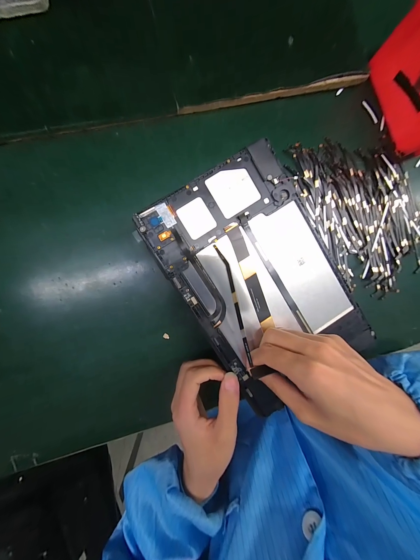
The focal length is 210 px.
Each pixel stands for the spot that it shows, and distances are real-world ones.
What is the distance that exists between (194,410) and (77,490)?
397mm

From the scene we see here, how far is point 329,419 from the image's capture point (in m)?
0.15

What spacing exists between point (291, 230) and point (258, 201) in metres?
0.04

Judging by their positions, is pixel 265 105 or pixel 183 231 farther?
pixel 265 105

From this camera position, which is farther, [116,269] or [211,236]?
[116,269]

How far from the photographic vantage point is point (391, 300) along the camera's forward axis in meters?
0.28

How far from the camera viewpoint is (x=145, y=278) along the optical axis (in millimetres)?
243

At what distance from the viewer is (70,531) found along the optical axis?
0.35 m

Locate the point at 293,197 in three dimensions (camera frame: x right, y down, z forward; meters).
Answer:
(0.082, -0.081, 0.203)

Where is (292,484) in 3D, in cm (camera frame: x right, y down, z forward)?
(8.4, 20.9, 21.1)

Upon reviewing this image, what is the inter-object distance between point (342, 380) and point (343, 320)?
0.09 meters

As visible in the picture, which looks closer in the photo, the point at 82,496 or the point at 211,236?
the point at 211,236

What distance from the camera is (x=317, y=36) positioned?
0.24 m

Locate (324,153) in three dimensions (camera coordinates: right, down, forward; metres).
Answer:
(0.144, -0.161, 0.261)

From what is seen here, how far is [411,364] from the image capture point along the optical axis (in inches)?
7.03

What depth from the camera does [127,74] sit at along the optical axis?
0.742 feet

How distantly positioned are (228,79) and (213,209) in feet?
0.55

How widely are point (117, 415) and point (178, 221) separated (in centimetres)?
24.6

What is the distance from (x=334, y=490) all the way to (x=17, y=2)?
0.57 meters

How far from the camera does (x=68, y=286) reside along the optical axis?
0.774 ft

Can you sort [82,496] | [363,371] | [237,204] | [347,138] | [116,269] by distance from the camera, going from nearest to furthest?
[363,371] < [237,204] < [116,269] < [347,138] < [82,496]

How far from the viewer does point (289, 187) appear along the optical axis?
0.662 ft

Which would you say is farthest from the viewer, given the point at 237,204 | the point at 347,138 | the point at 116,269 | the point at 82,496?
the point at 82,496
